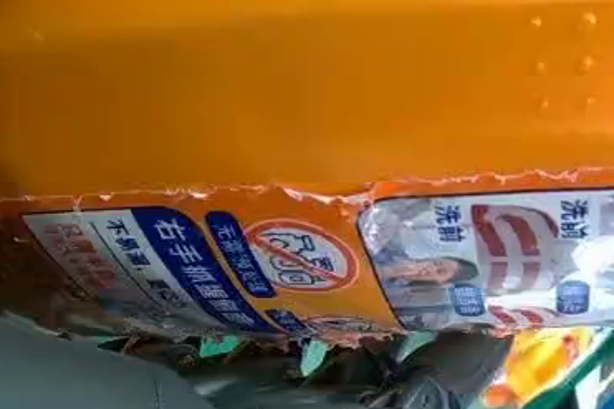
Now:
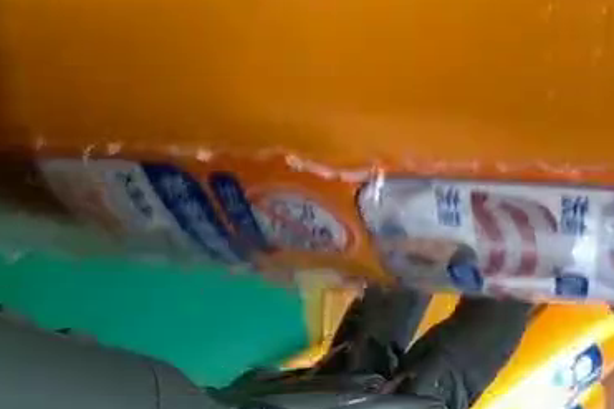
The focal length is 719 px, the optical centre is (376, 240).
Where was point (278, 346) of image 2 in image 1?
hidden
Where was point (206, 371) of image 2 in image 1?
hidden
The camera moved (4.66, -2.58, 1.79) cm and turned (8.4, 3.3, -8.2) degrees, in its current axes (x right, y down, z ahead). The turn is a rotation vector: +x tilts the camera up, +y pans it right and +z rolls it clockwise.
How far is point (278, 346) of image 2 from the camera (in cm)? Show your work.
In image 1: hidden, so can't triangulate
Estimated depth: about 47.0 cm
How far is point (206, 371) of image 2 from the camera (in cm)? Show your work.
In image 1: hidden, so can't triangulate
Estimated depth: about 43.9 cm
